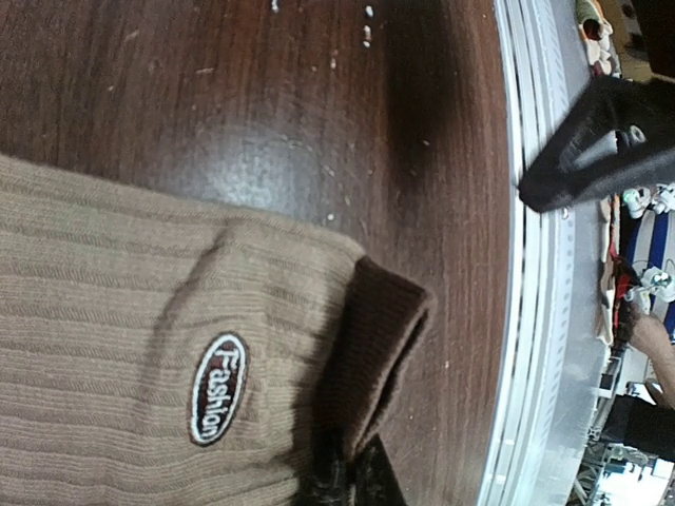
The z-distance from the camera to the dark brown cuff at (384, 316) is 82 mm.
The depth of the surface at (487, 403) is 167 mm.
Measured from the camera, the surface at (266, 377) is 74 mm away.
